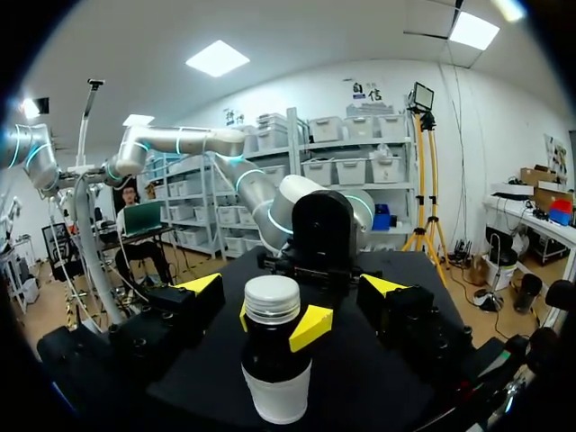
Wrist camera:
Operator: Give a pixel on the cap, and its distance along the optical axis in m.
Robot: (271,301), 0.11 m
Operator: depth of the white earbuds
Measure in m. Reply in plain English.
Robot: This photo doesn't show any white earbuds.
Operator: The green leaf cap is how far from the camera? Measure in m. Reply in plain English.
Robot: There isn't a green leaf cap in this view.
